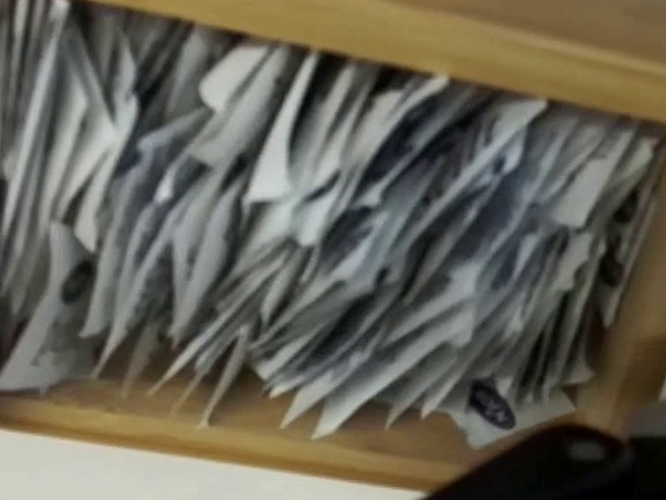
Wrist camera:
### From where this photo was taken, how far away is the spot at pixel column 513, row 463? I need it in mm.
Seen from the camera, the spot at pixel column 513, row 463 lies at a depth of 116 mm.

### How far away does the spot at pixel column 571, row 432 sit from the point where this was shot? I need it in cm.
The distance from the camera to the spot at pixel column 571, row 432 is 11.8 cm.

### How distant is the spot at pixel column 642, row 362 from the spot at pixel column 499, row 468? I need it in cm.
The direct distance between the spot at pixel column 499, row 468 and the spot at pixel column 642, row 362 works out to 4.9 cm.

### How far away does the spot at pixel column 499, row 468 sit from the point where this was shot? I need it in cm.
The distance from the camera to the spot at pixel column 499, row 468 is 11.5 cm.

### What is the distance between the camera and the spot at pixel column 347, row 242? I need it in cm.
From the viewpoint of this photo, the spot at pixel column 347, row 242 is 15.6 cm away.

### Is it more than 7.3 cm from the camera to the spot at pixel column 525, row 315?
yes

